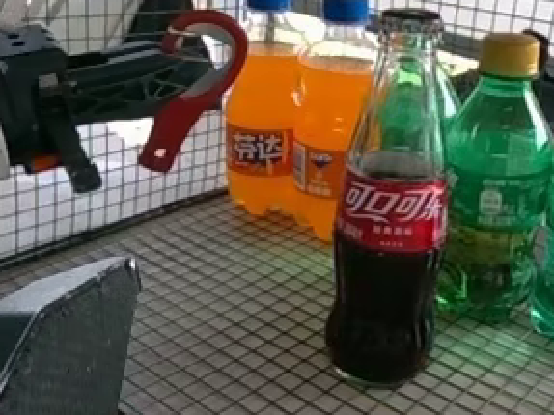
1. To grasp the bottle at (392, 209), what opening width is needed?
Approximately 46 mm.
